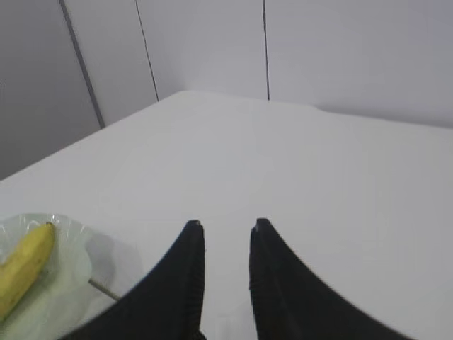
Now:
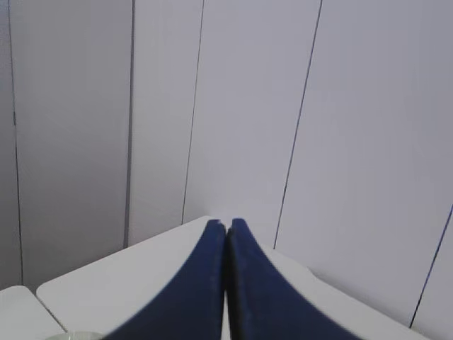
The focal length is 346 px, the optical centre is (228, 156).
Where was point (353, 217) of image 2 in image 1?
[356, 16]
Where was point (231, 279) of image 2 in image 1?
on the gripper
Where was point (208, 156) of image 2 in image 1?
[162, 14]
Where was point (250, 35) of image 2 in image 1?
out of view
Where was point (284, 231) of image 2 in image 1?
[273, 74]
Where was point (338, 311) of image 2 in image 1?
[355, 137]
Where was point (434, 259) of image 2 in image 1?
out of view
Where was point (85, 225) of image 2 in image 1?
[56, 146]
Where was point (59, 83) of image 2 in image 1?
out of view
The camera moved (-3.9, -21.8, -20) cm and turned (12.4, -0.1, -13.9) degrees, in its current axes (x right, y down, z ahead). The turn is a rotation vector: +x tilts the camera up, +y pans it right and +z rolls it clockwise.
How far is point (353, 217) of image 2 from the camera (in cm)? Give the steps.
Same point in image 1: (356, 16)
Lens distortion: small
Without the rotation = (356, 16) rotated by (-12.4, 0.1, 13.9) degrees = (370, 129)
Shift in y = 129 − 217 = -88 px
Pixels from centre = 129 − 156 = -27 px
Depth = (focal length × move down − pixels from centre × move ahead) ÷ shift = (346 × (-21.8) − (-27) × (-20)) ÷ (-88) = (-7542.8 − 540) ÷ (-88) = -8082.8 ÷ (-88) = 91.9 cm
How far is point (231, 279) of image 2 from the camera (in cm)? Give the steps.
Same point in image 1: it moves with the camera, so can't triangulate
Depth by eye ≈ 9.8 cm
